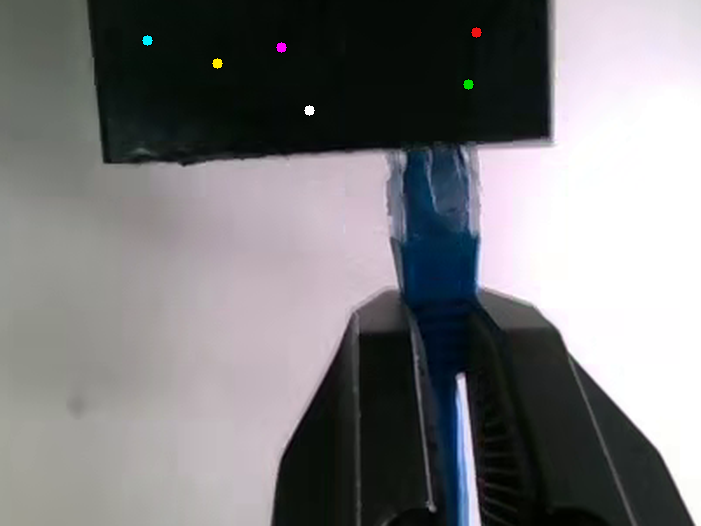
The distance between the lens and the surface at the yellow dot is 6.4 cm.
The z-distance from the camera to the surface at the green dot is 6.7 cm.
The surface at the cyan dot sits 6.3 cm from the camera.
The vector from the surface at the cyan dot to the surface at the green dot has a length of 3.0 cm.
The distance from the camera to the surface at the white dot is 6.6 cm.
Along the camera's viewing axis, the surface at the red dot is 6.6 cm out.
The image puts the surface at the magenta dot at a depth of 6.4 cm.
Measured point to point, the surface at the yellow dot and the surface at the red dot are 2.5 cm apart.
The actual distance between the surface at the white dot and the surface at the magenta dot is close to 0.6 cm.
